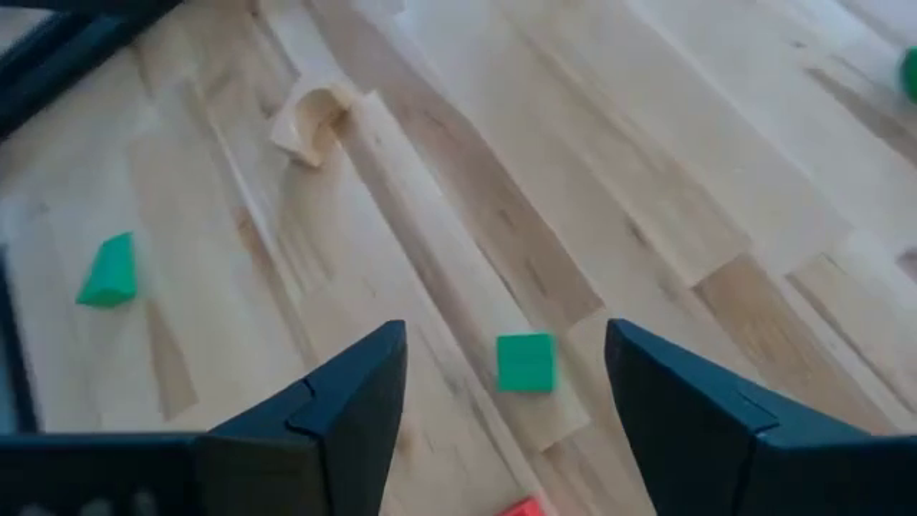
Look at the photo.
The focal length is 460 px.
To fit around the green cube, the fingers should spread 3.2 centimetres.
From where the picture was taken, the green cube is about 25.1 centimetres away.
